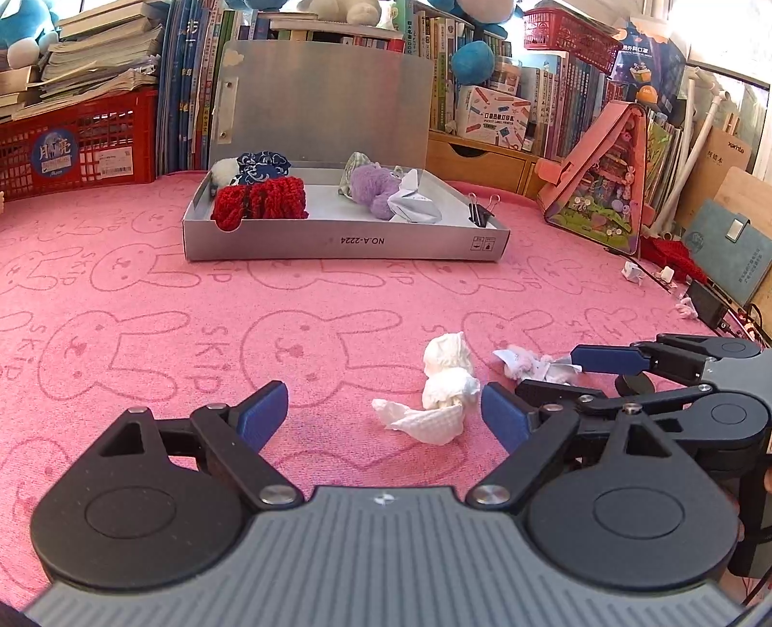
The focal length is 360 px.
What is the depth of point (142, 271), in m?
0.236
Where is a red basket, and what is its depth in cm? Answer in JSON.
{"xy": [550, 29], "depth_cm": 49.7}
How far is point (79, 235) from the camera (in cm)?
26.5
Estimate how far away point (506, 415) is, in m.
0.113
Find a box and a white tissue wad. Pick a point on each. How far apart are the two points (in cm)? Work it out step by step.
Box: pixel (489, 116), depth ≈ 53.3 cm
White tissue wad: pixel (435, 427), depth ≈ 15.2 cm
Gap across the image ≈ 40.0 cm
Depth gap = 53.3 − 15.2 = 38.1 cm
Total distance = √(gap across the image² + depth gap²) = √(40.0² + 38.1²) = 55.2 cm
